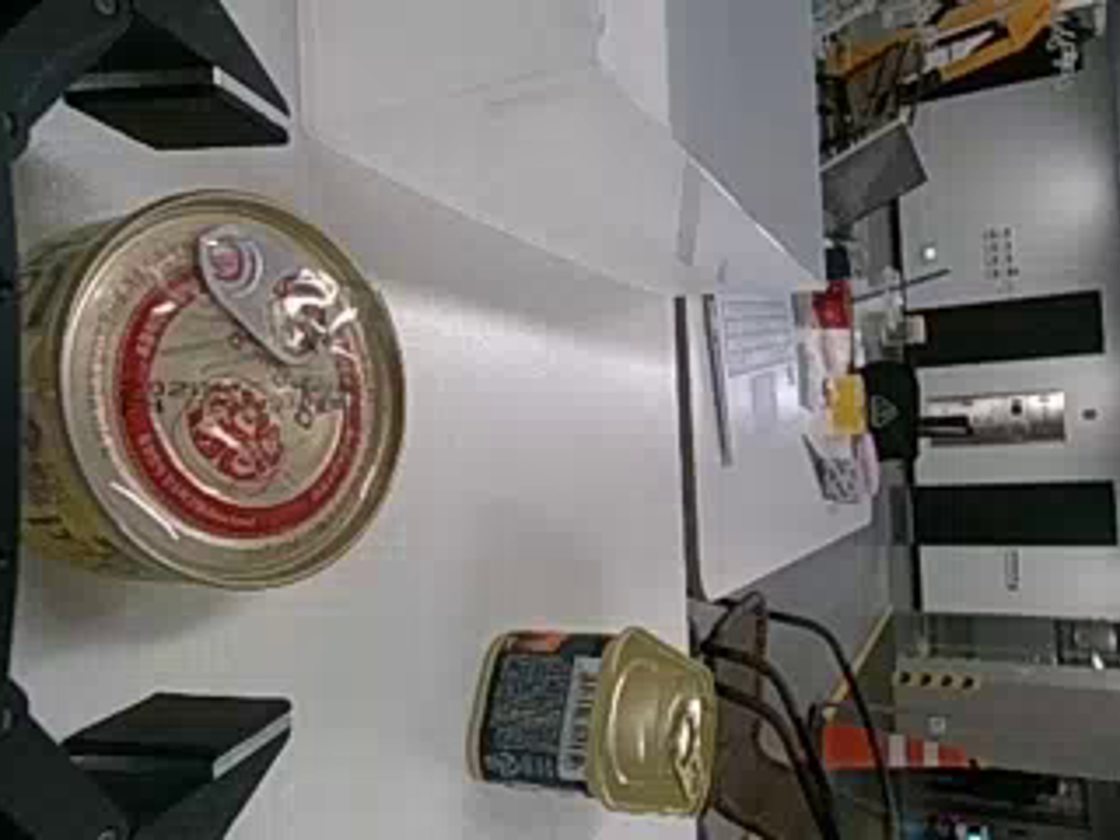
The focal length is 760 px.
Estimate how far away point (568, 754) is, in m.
0.231
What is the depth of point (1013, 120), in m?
7.050
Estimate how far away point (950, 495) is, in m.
7.084
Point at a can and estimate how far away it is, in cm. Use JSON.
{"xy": [218, 393], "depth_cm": 14.0}
